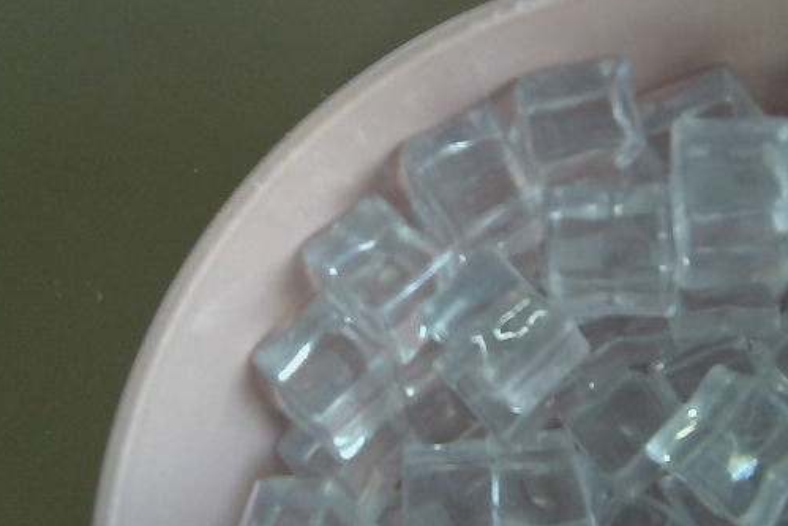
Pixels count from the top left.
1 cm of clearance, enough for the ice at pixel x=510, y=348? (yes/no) No
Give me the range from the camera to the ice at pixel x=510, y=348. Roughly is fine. 14 cm
